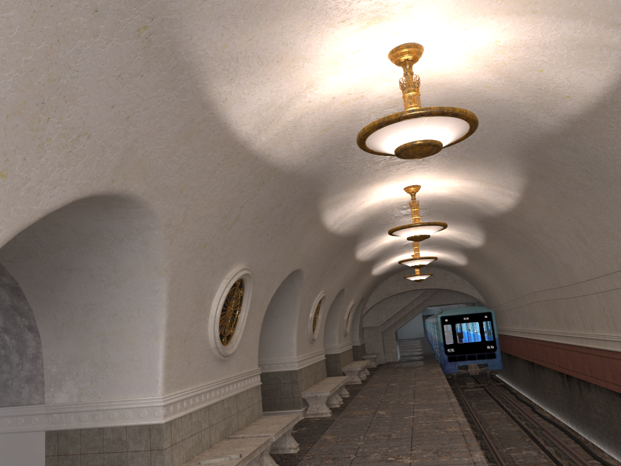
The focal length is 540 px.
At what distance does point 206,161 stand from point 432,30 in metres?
2.19

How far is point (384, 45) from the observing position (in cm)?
450

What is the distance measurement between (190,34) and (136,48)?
382 mm

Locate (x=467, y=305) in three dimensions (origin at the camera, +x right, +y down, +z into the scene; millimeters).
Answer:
(8460, 3896, 28912)

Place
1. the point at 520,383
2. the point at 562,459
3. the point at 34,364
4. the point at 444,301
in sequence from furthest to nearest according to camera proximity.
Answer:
the point at 444,301 > the point at 520,383 > the point at 562,459 > the point at 34,364

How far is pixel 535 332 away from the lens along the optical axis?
1439cm

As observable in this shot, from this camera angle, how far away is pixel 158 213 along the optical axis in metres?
4.57

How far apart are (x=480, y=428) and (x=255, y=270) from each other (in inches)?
311

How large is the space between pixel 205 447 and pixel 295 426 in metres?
4.22

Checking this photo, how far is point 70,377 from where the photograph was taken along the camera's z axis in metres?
5.49

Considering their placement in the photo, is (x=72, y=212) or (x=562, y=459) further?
(x=562, y=459)

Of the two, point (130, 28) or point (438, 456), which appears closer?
point (130, 28)

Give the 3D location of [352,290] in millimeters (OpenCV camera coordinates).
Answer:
(1375, 1890, 17548)

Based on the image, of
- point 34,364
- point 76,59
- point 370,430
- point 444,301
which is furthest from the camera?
point 444,301

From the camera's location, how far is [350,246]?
40.2 feet

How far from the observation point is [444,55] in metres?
4.75

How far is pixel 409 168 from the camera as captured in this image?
8.16 meters

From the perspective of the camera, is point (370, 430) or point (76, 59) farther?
point (370, 430)

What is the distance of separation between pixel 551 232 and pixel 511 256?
383 centimetres

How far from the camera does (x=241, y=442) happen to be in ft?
20.8

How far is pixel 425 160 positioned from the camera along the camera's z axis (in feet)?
25.7

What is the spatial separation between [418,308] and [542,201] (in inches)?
697

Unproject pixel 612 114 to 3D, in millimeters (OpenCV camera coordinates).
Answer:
(2773, -1082, 4933)
